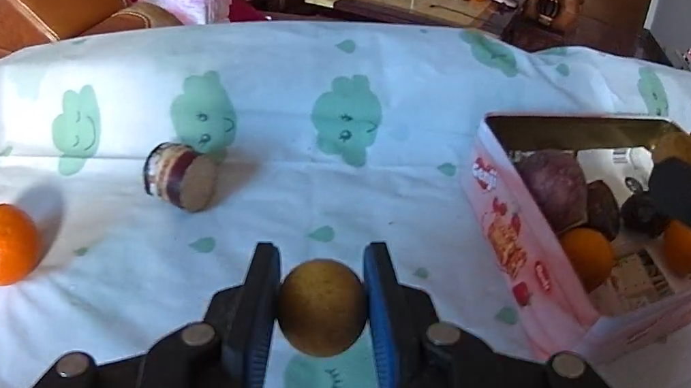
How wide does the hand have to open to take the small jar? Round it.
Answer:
The small jar: about 4 centimetres.
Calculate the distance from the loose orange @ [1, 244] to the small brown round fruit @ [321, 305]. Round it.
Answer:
Approximately 17 centimetres.
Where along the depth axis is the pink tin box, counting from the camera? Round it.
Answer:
Roughly 19 centimetres from the viewpoint.
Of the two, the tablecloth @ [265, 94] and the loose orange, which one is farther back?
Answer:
That would be the tablecloth.
